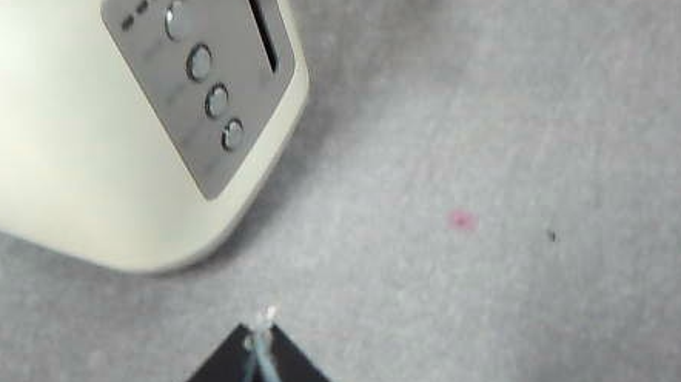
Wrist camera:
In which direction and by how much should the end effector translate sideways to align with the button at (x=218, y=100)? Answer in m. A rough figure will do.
0.02 m to the left, roughly.

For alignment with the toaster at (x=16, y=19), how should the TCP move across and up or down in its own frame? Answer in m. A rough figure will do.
Move the gripper 0.07 m to the left and 0.05 m up.

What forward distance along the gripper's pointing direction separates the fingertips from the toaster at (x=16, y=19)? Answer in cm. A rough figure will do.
Around 9 cm forward.

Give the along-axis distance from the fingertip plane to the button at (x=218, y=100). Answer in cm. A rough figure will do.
15 cm along the approach axis.

